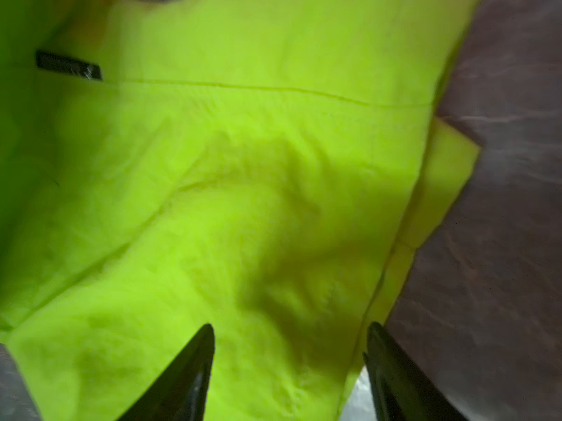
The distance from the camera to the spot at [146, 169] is 0.14 meters.
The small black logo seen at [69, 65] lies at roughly 0.15 meters from the camera.
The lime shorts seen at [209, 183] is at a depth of 0.12 meters.
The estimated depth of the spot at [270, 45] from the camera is 0.11 meters.
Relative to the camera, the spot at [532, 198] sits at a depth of 0.09 meters.
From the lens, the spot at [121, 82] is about 0.14 meters away.
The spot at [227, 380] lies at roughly 0.13 meters from the camera.
